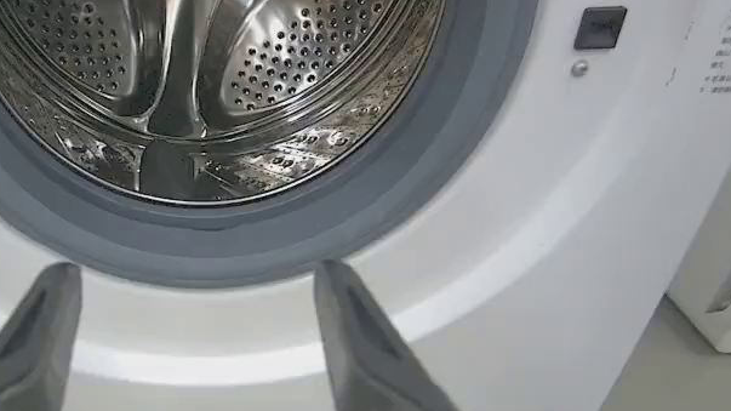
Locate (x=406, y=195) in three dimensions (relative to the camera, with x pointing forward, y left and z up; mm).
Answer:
(387, -23, 5)

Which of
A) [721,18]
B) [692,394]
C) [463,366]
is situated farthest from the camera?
[692,394]

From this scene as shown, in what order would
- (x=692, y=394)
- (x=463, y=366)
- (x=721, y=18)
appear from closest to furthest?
(x=721, y=18), (x=463, y=366), (x=692, y=394)

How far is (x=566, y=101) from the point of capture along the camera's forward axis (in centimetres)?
38.0

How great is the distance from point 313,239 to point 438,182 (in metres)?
0.085

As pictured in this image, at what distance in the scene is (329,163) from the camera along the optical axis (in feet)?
1.539

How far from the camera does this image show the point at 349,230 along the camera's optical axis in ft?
1.297

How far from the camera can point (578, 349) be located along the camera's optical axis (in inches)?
19.05

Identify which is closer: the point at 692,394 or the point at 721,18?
the point at 721,18

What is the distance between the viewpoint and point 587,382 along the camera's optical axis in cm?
51.1

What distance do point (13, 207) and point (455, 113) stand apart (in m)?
0.271

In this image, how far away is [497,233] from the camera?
1.391ft

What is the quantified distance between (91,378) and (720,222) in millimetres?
749

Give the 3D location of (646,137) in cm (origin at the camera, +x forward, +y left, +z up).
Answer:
(38.0, -15.2, 3.7)

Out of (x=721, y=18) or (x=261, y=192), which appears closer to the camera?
(x=721, y=18)

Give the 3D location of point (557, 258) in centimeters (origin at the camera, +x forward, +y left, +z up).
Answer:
(42.1, -11.8, -3.5)

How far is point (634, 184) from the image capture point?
39.9cm

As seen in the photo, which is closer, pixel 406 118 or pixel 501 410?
pixel 406 118

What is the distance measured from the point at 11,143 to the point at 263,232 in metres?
0.184

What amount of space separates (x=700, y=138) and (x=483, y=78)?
13.1 cm

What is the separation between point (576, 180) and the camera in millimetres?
407

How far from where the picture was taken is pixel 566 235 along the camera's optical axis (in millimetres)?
411

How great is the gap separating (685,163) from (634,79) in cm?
6.1
